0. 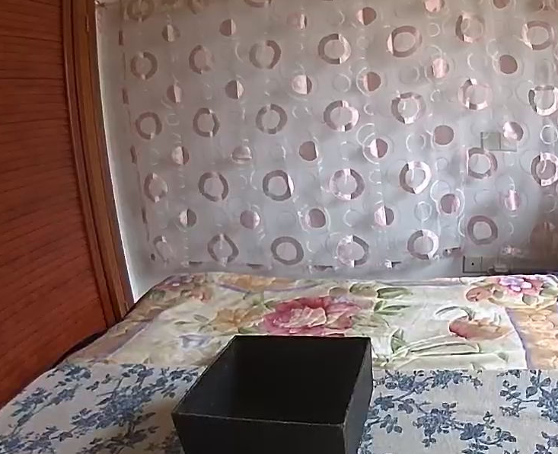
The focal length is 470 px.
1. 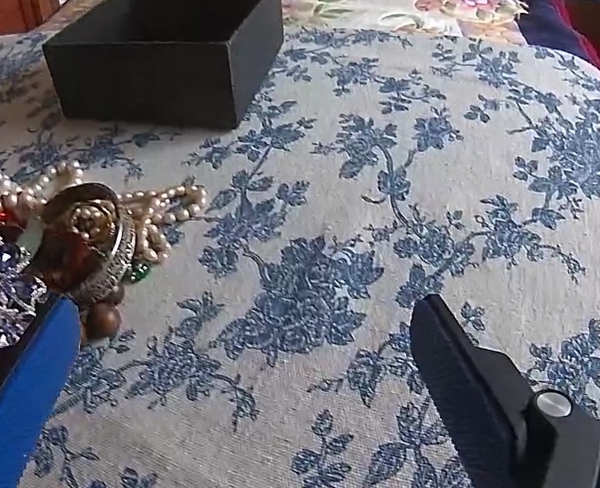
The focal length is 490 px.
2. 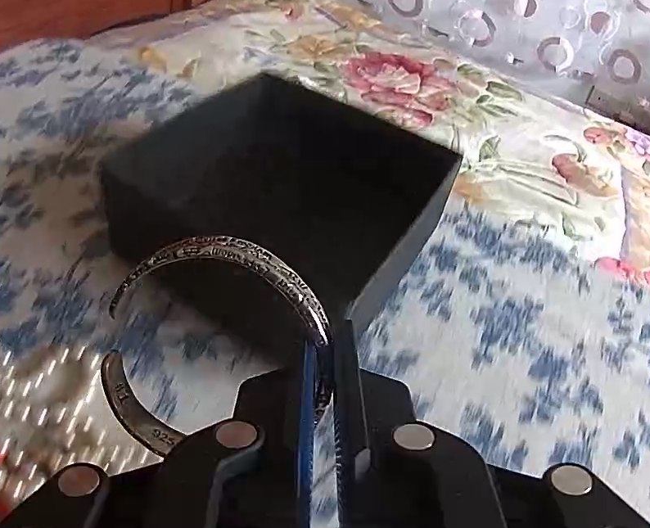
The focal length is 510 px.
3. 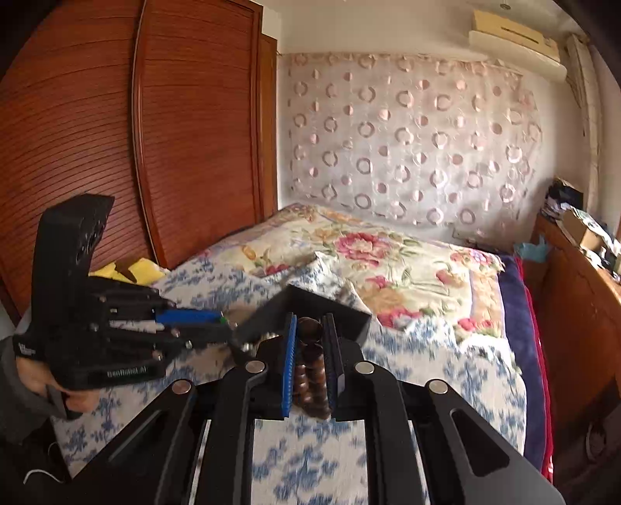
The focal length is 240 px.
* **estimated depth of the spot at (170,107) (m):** 0.70
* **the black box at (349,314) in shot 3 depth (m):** 0.29
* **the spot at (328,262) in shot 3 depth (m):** 1.01
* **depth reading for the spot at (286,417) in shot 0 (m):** 0.37
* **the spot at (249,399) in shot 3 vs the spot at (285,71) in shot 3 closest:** spot at (249,399) in shot 3
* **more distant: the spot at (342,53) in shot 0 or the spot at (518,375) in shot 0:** spot at (342,53) in shot 0
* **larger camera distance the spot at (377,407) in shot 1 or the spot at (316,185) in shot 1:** spot at (316,185) in shot 1
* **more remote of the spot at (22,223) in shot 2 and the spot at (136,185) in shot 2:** spot at (22,223) in shot 2
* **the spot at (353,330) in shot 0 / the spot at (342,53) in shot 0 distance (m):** 1.38
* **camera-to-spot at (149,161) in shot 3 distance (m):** 0.72
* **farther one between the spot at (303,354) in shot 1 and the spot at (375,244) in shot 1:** spot at (375,244) in shot 1
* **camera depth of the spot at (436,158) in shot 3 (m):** 1.57
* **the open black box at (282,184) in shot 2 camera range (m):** 0.28
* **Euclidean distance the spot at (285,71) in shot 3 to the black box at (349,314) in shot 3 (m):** 2.39
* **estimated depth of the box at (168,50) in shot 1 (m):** 0.25
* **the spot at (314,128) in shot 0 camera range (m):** 2.14
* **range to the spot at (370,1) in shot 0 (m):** 1.96
